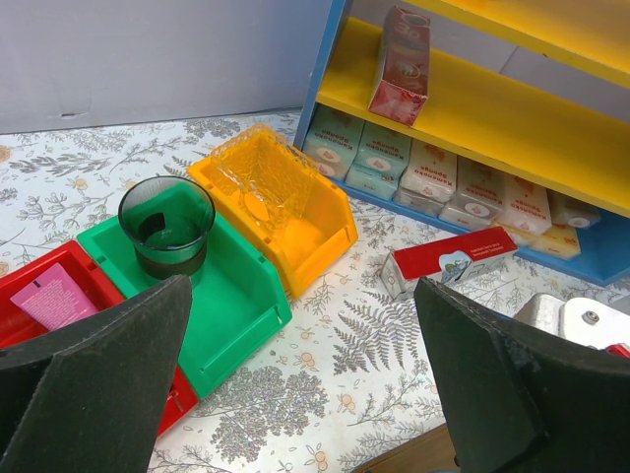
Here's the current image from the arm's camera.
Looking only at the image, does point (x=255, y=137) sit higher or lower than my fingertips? Higher.
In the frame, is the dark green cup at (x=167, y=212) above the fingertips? Yes.
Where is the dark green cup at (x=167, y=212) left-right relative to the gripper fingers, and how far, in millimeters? Left: 143 mm.
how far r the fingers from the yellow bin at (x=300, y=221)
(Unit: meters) 0.364 m.
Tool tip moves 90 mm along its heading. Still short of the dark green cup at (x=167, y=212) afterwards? Yes.
